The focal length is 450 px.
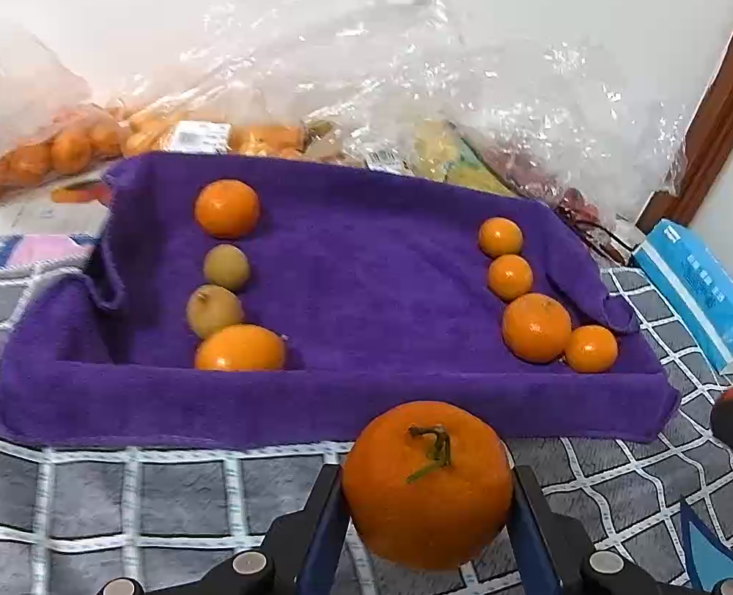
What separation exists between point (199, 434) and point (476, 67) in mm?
357

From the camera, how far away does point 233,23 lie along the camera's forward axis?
1.039ft

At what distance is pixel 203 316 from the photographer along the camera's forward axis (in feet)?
0.652

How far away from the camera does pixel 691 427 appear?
24.3 cm

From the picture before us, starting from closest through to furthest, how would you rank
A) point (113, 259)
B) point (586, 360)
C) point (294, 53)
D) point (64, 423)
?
point (64, 423) → point (113, 259) → point (586, 360) → point (294, 53)

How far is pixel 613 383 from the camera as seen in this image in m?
0.213

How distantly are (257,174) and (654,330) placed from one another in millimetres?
343

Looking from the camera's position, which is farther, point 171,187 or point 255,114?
point 255,114

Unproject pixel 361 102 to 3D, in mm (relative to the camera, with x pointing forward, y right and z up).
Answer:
(377, -9, 174)

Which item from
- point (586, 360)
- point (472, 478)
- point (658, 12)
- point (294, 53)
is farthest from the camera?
point (658, 12)

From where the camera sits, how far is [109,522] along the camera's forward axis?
0.441 ft

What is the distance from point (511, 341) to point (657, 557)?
150 millimetres

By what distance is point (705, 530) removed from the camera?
7.04 inches

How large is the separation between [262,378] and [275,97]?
0.288 m

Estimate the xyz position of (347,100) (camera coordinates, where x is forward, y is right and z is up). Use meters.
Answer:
(0.378, -0.022, 0.177)

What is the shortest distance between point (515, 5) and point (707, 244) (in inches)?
17.73

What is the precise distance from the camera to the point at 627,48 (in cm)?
44.2

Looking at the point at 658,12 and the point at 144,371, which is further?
the point at 658,12

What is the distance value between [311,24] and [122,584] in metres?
0.400

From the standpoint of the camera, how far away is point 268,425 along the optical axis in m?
0.171

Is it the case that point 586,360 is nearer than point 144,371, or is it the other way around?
point 144,371

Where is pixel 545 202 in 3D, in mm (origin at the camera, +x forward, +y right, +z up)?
(388, 162, 92)

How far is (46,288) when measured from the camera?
167 millimetres
